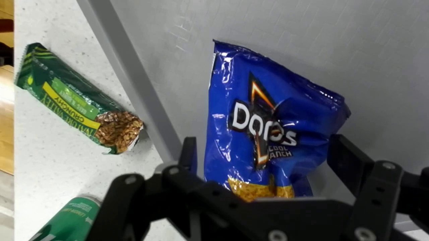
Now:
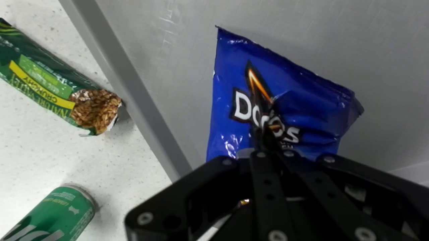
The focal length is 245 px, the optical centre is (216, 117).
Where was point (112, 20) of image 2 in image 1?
[139, 49]
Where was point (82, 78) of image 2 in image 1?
[108, 100]
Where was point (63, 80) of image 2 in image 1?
[91, 102]
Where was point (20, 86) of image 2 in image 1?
[51, 105]
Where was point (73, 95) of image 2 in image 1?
[99, 116]
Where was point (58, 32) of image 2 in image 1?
[88, 56]
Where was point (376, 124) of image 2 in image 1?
[384, 159]
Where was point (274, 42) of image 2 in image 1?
hidden
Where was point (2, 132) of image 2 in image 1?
[28, 143]
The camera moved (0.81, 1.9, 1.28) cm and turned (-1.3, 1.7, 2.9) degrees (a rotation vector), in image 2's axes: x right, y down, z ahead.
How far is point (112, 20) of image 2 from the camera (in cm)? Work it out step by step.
In image 1: (139, 49)
Lens distortion: small
Corrected for the turn = (139, 49) rotated by (1.3, -1.7, -2.9) degrees = (127, 47)
Disparity in y = 47 - 20 = 27 px
Pixels from centre = 47 - 117 = -70 px
Depth = (focal length · move down - pixels from centre · move ahead) / disparity = (245 · 1.9 - (-70) · 1.28) / 27 = (465.5 - (-89.6)) / 27 = 555.1 / 27 = 20.6 cm
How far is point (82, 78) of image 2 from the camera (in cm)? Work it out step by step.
In image 1: (108, 100)
Lens distortion: small
Corrected for the turn = (108, 100) rotated by (1.3, -1.7, -2.9) degrees = (98, 100)
Disparity in y = 100 - 78 = 22 px
Pixels from centre = 100 - 117 = -17 px
Depth = (focal length · move down - pixels from centre · move ahead) / disparity = (245 · 1.9 - (-17) · 1.28) / 22 = (465.5 - (-21.76)) / 22 = 487.26 / 22 = 22.1 cm
